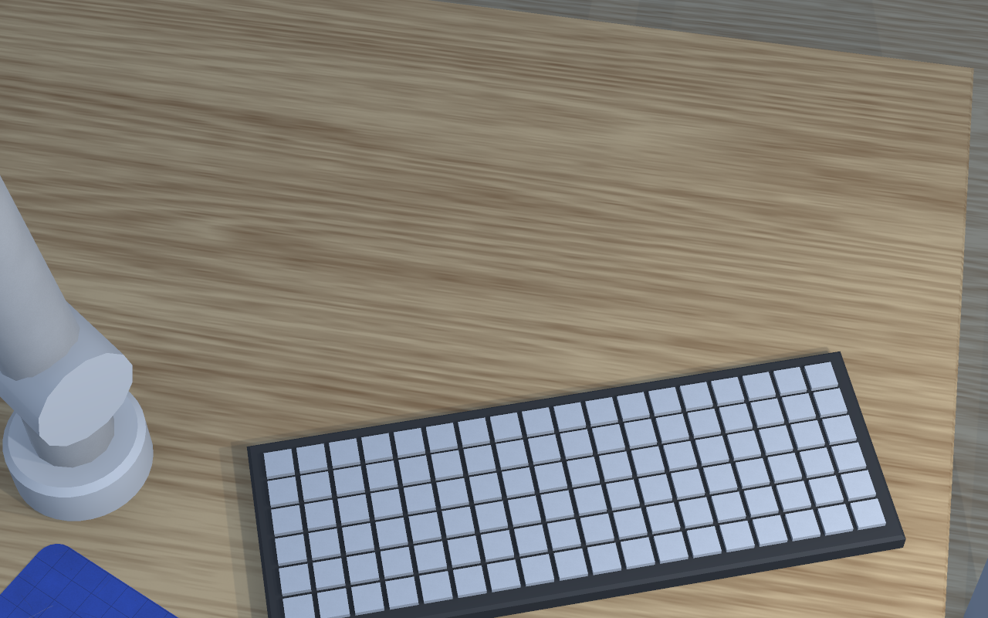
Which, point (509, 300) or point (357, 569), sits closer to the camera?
point (357, 569)

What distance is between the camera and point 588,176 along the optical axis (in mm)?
1243

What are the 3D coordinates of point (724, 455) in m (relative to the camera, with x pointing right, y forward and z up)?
(0.133, 1.099, -0.084)

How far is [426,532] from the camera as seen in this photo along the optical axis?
1.072m

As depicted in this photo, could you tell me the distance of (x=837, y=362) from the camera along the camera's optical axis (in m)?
1.139

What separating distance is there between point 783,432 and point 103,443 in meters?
0.389

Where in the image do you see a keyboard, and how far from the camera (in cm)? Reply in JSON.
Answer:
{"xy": [573, 497], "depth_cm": 108.7}

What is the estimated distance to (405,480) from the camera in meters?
1.092

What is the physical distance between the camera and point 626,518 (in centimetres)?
107.5

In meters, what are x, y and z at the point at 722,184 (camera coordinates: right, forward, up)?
(0.148, 1.238, 0.081)

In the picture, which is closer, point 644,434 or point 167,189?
point 644,434

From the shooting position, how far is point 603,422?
111.4 centimetres

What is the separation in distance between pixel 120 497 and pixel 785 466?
381mm

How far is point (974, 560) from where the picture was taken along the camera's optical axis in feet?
6.453

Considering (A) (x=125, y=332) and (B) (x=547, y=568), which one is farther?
(A) (x=125, y=332)

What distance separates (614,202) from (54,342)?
0.399 m

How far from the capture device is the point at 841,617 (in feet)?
3.466

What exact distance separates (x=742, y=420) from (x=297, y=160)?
1.145 feet
